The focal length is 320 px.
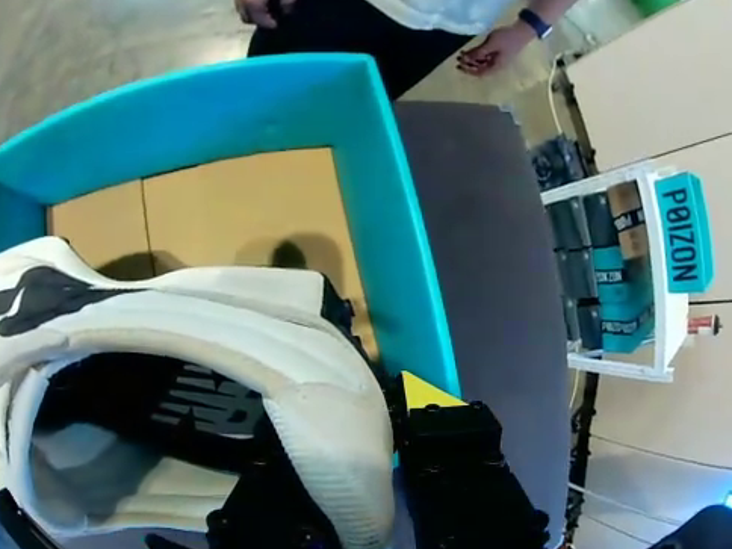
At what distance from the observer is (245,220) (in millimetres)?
300

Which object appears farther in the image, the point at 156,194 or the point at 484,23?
the point at 484,23

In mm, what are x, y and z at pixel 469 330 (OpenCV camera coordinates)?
(129, 71, 380)

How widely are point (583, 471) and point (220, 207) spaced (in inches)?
93.57

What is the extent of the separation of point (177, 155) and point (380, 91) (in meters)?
0.197

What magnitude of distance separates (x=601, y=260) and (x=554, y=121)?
1.123 meters

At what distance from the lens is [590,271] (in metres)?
1.074

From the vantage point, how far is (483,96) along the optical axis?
4.629 ft

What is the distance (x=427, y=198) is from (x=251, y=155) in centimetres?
20.8

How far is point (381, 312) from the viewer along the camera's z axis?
30.1 centimetres

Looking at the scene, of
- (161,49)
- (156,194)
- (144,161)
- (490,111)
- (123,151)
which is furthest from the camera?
(161,49)

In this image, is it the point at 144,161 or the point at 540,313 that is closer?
the point at 144,161

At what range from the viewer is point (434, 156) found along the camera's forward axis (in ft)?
1.234

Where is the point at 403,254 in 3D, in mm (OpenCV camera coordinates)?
(27, -14, 231)

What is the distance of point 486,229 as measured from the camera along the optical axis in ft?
1.297

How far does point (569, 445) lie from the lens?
1.476 ft

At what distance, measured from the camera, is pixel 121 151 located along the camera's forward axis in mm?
203

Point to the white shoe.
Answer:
(177,322)
